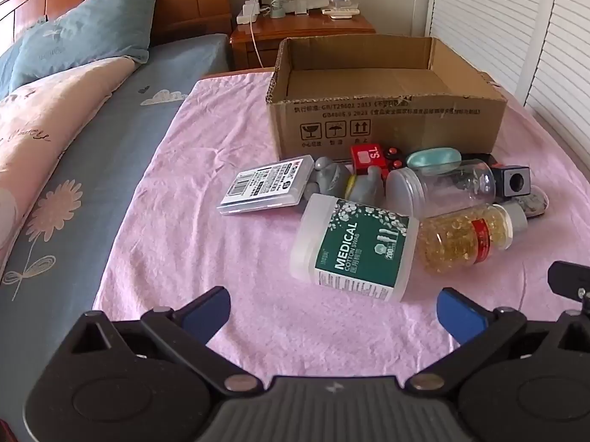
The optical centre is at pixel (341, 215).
Q1. From the gripper camera's point of view, where exactly is the red toy? Please answer with x, y, z in cm using the axes x right, y down, z forward.
A1. [3.4, -5.5, 30.0]

